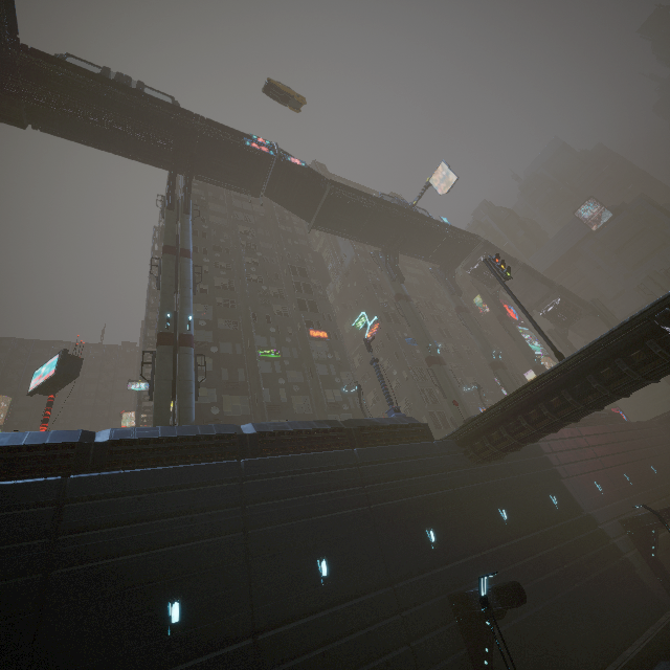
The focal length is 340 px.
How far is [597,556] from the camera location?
20.9 meters

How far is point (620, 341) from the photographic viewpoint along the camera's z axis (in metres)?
14.6

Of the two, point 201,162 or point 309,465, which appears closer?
point 309,465

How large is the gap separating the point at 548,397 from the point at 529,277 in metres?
38.8

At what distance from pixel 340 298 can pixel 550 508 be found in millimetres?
40323

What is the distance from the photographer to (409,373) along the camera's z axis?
39.5 metres

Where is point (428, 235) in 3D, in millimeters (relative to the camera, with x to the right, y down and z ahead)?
(11992, -12796, 42875)

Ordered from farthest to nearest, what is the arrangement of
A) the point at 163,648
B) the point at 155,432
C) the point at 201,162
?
the point at 201,162
the point at 155,432
the point at 163,648

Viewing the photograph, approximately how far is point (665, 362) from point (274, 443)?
17.3 metres

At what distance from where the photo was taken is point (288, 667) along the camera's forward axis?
11.1 meters

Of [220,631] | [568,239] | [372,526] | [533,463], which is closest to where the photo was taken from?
[220,631]

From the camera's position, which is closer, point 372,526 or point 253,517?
point 253,517

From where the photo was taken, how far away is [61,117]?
2681 centimetres

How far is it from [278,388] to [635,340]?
2417 cm

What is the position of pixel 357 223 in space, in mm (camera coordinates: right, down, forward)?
(2595, -12855, 38625)

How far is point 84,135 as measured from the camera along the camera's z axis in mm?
28094

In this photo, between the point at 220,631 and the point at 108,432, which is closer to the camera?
the point at 220,631

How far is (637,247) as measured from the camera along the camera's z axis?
61812 millimetres

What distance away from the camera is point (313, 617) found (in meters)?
12.3

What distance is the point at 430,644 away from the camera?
13469mm

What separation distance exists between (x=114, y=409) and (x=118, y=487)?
219 feet

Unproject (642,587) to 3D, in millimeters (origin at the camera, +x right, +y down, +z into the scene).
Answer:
(19519, 16061, 21281)

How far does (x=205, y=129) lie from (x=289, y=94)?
1000 centimetres
